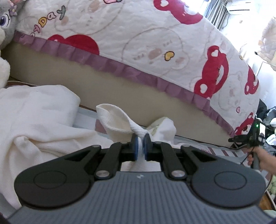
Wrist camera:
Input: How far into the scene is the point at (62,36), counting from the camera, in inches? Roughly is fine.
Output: 13 in
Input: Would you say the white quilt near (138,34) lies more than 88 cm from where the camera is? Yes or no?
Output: no
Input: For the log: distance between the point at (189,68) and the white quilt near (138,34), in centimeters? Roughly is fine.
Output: 23 cm
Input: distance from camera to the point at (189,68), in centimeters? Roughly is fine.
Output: 45 cm
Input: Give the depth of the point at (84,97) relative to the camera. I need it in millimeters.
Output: 452 mm
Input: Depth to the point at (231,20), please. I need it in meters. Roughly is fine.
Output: 1.66 m
